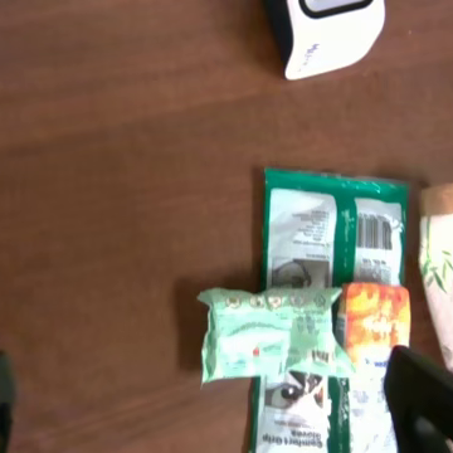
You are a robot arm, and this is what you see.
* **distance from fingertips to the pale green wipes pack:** 24.9 cm
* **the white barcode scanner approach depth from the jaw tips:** 32.0 cm
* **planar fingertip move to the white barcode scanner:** 10.9 cm to the right; 7.0 cm up
